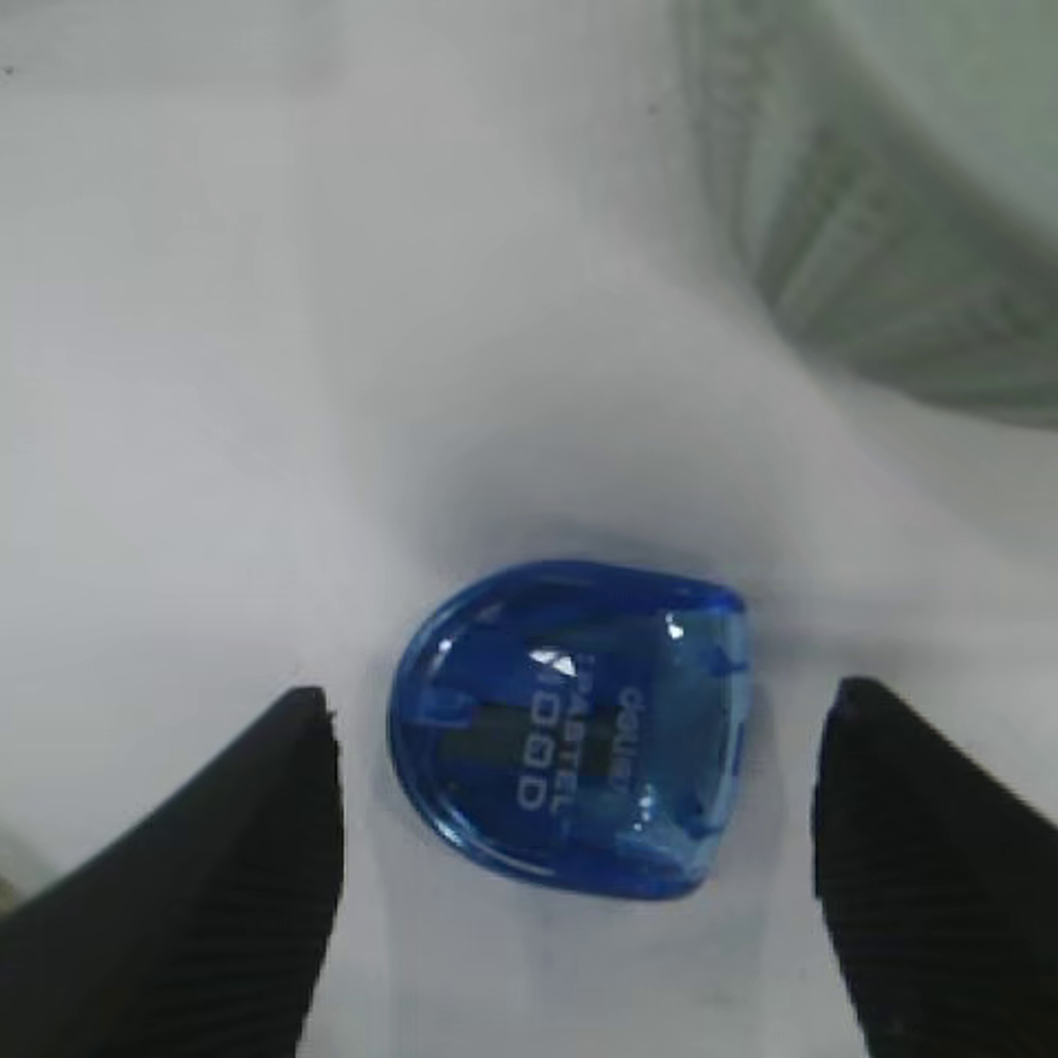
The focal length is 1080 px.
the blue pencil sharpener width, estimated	1.6 inches.
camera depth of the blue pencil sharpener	4.7 inches.
